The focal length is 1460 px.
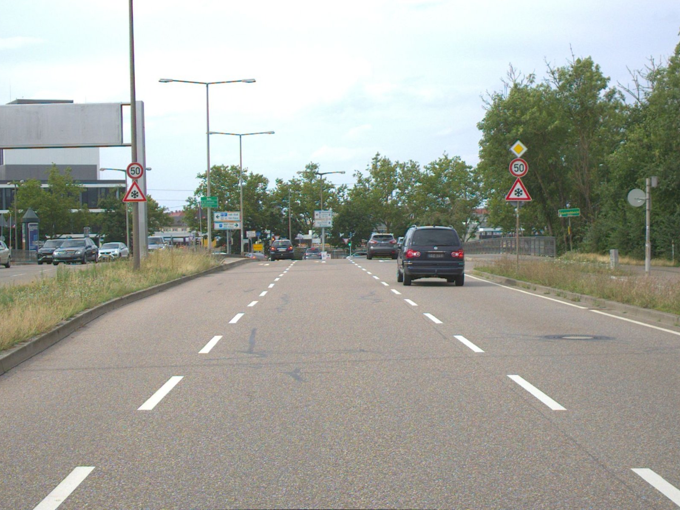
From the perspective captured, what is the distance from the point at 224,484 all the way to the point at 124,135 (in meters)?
52.6

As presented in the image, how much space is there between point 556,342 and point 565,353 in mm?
1649

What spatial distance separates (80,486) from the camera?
8679mm

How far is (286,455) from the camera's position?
9.87 metres

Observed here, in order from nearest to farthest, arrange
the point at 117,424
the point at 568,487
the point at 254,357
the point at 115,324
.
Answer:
1. the point at 568,487
2. the point at 117,424
3. the point at 254,357
4. the point at 115,324

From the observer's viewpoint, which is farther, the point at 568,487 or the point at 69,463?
the point at 69,463

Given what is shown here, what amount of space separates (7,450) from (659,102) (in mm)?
65530

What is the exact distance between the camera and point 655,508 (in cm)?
811

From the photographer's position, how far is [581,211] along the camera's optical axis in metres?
72.7

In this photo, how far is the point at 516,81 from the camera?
7851cm

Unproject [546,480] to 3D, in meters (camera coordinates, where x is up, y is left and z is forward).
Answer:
(-1.38, -1.28, 9.01)

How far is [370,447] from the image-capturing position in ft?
33.9

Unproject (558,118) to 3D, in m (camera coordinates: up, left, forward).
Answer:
(6.71, -10.78, 72.13)

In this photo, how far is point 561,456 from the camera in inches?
391

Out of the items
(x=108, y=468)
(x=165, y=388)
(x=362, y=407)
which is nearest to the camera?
(x=108, y=468)

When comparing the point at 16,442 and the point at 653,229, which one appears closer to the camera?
the point at 16,442

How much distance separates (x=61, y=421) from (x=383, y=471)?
3.42 meters

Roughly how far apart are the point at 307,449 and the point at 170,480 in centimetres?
147

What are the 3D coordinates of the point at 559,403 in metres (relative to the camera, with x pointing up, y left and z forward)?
(-1.31, -1.94, 12.93)

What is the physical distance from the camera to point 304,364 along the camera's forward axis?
16.9 metres

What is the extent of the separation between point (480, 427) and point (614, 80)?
65430 mm

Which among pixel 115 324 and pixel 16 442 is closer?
pixel 16 442

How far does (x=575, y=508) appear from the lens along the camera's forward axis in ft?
26.7
